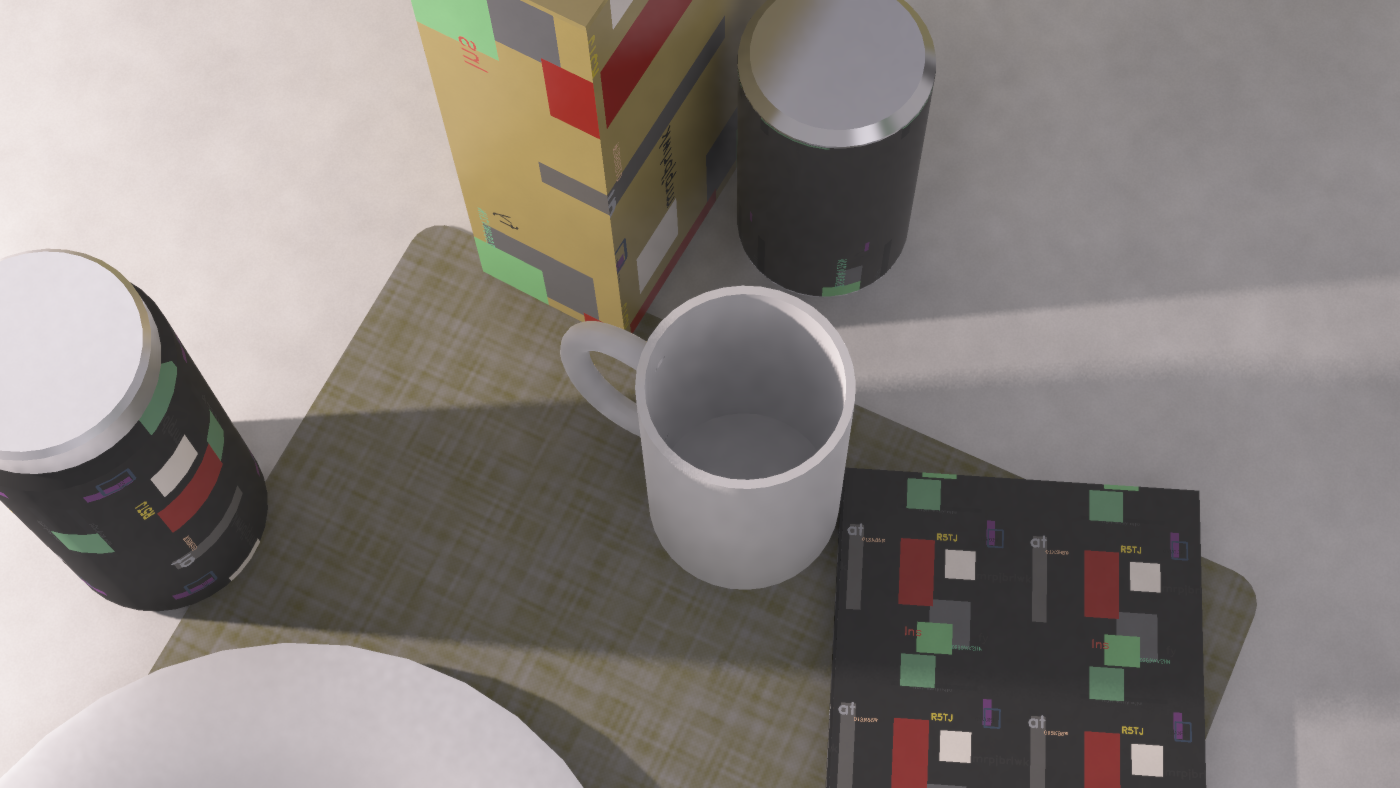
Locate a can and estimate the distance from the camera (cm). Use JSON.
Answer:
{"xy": [830, 139], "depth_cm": 64.1}

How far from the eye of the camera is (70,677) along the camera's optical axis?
699mm

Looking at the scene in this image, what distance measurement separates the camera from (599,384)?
69.3cm

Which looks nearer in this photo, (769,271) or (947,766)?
(947,766)

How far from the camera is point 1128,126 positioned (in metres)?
0.778

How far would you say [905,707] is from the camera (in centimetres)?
67.8

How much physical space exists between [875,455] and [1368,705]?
19.3cm

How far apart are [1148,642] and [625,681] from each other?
0.183 m

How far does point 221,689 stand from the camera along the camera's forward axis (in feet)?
2.236

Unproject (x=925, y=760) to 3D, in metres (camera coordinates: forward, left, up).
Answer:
(0.671, -0.077, -0.125)

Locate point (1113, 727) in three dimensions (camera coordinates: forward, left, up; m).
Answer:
(0.674, -0.142, -0.114)

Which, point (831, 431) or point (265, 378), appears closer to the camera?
point (831, 431)

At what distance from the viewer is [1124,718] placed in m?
0.675

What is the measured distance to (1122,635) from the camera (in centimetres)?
68.7

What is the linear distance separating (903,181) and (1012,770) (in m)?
0.206

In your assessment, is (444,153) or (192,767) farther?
(444,153)

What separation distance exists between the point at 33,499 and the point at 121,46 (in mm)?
273

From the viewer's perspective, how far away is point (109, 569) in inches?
25.77
